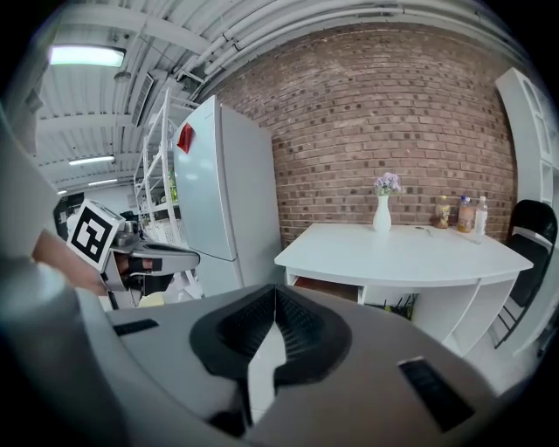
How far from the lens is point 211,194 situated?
59.2 centimetres

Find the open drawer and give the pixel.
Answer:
(327, 285)

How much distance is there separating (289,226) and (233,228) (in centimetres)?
57.7

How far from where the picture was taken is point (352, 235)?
2.209 ft

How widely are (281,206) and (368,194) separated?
668mm

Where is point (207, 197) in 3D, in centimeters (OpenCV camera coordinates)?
(-35.5, -12.7, 61.5)

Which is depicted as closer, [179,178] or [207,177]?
[207,177]

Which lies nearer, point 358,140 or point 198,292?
point 358,140

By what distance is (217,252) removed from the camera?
677 mm

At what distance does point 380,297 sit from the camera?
77.5 cm

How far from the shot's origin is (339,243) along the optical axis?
1.978 feet

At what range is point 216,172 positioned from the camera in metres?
0.549

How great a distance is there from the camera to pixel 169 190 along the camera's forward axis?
799 mm

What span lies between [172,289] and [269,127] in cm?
210.8

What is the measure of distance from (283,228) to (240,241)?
531 millimetres

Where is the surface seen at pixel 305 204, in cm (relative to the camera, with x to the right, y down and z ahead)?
(21.1, -14.3, 101.2)

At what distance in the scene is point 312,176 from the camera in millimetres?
933

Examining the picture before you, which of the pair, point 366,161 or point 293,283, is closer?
point 293,283
